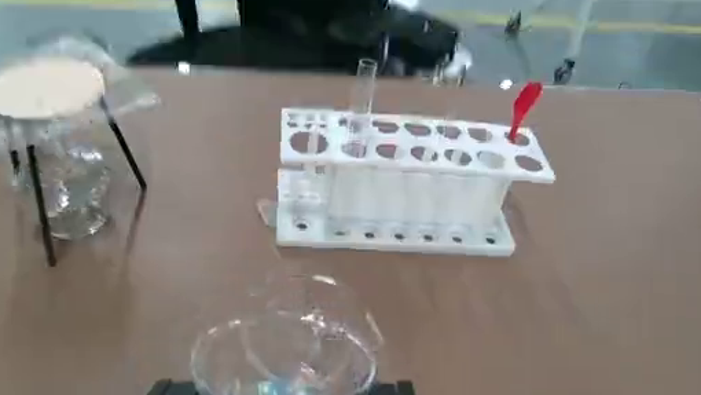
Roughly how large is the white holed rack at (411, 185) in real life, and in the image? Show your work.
Real size ≈ 21.4 cm
Edges: (279, 176), (509, 187)
Size in the image = √((509 − 279)² + (187 − 176)²) = 230 px
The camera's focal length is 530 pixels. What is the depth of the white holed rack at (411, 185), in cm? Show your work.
Depth = focal length × real size ÷ size in the image = 530 × 21.4 ÷ 230 = 49.3 cm
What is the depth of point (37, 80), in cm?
38.8
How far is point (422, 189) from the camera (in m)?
0.469
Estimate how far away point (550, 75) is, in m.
2.341
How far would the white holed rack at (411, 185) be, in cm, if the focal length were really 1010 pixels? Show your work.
Depth = focal length × real size ÷ size in the image = 1010 × 21.4 ÷ 230 = 94.0 cm
